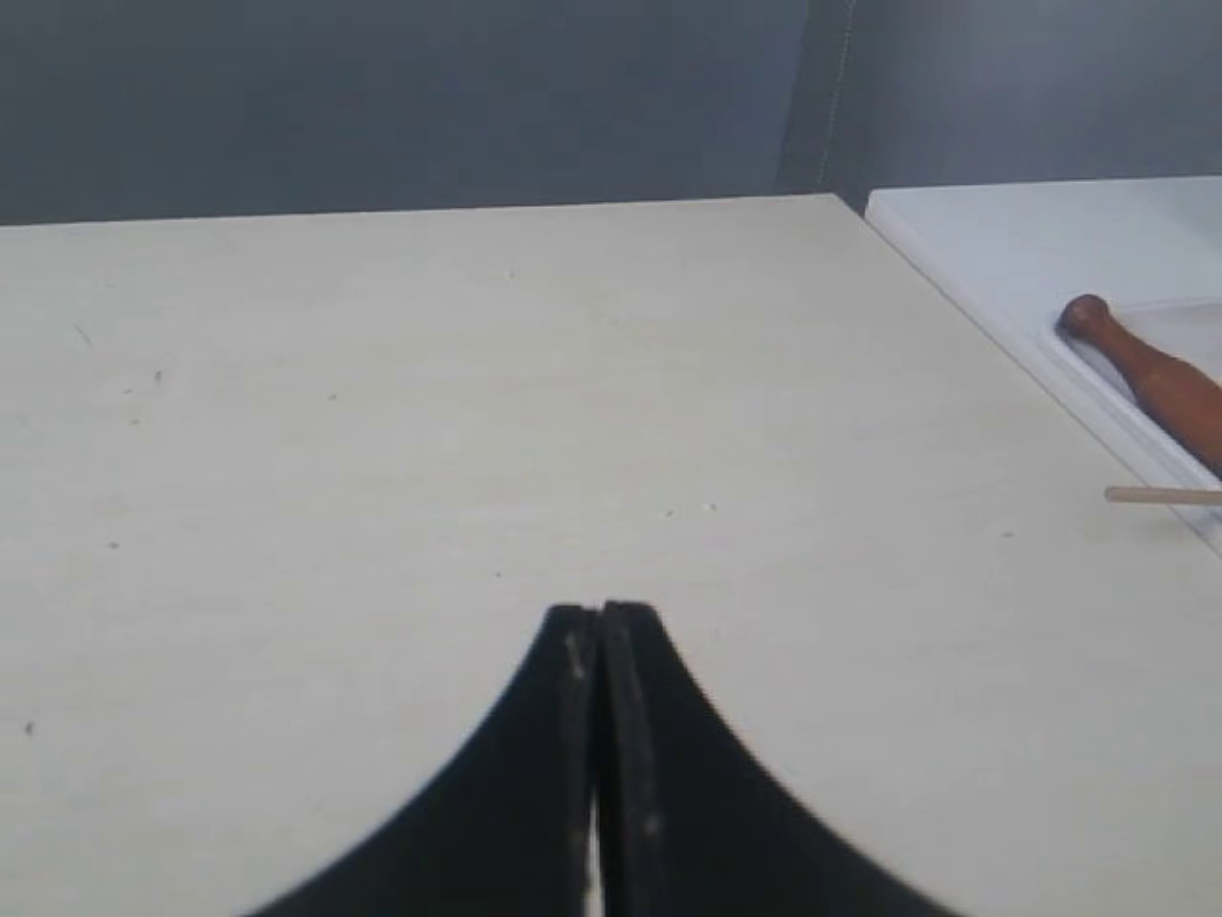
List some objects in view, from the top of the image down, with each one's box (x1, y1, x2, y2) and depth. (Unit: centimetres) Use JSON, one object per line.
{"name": "white tray", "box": [867, 176, 1222, 489], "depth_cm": 59.9}
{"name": "brown wooden handle", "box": [1058, 294, 1222, 478], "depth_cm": 44.5}
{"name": "thin wooden stick", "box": [1106, 485, 1222, 506], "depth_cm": 39.4}

